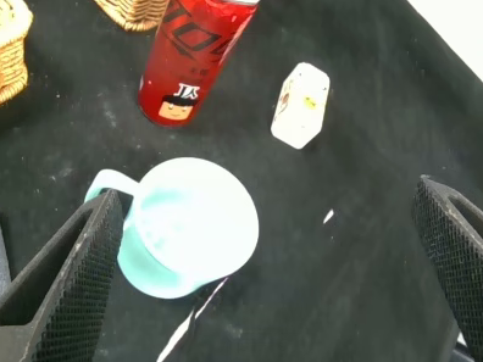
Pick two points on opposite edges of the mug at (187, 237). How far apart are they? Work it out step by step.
Real size ~ 7.5 cm
Edge pixels: (153, 168), (209, 281)
Size in the image = sqrt((209 - 153)**2 + (281 - 168)**2) = 126 px
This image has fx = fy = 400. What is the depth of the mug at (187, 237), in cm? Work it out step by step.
Depth = focal length * real size / size in the image = 400 * 7.5 / 126 = 23.8 cm
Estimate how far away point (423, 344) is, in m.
0.406
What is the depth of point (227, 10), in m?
0.259
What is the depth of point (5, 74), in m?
0.292
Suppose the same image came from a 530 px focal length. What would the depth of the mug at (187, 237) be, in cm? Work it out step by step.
Depth = focal length * real size / size in the image = 530 * 7.5 / 126 = 31.5 cm
